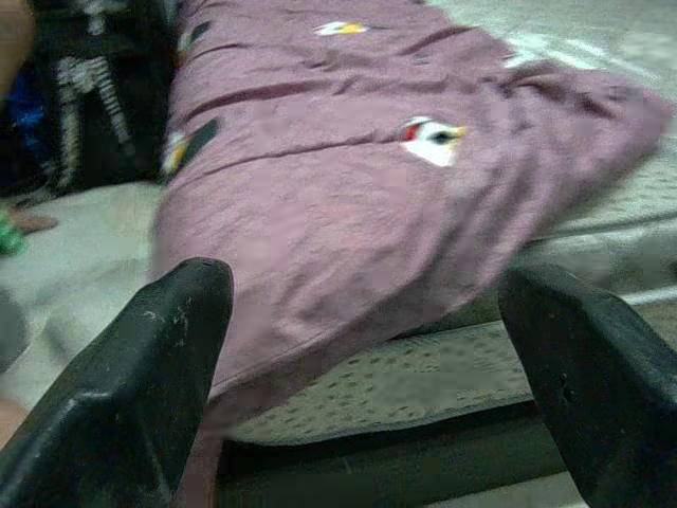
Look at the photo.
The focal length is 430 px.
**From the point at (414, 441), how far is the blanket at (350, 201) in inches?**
10.9 inches

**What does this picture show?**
Two dark gripper fingers are in front of a pinkish-purple cloth with bird-like designs, spread over a pale, mattress-like surface, with a dark bag-like item at the upper left.

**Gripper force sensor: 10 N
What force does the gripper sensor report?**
10 N

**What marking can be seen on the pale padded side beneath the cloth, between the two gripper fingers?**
It has a pattern of small dark spots.

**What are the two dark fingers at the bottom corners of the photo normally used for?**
Gripping and picking things up

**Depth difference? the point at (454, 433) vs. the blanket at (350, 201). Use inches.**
5.3 inches

